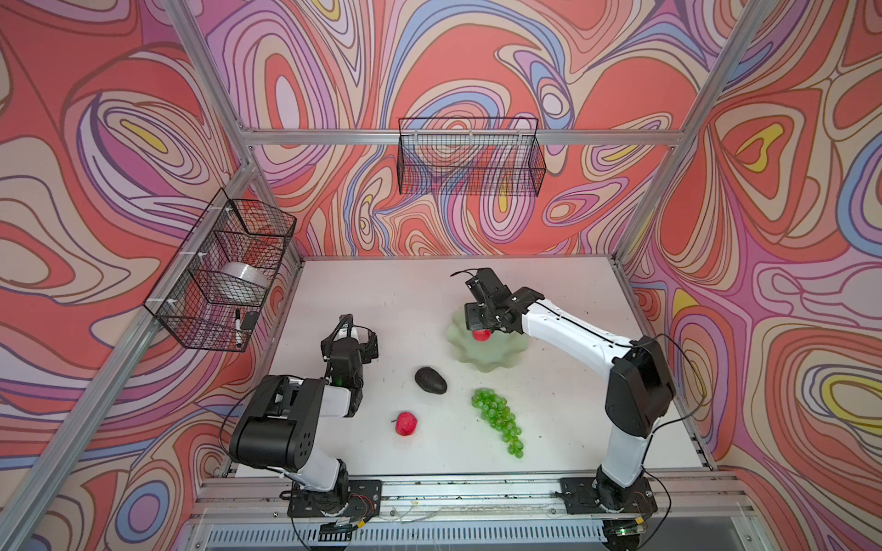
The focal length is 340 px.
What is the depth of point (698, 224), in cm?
89.0
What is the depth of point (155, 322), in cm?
61.5
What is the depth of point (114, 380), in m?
0.536
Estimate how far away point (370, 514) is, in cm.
72.4
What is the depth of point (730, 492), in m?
0.777
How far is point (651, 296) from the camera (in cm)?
110.1
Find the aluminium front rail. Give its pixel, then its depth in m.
(217, 497), 0.757 m
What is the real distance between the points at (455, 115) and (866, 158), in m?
0.790
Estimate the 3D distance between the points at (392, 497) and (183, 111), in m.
0.970
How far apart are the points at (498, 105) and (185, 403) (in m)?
1.031
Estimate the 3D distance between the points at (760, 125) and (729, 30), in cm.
24.0
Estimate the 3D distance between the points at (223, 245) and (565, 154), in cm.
94.8
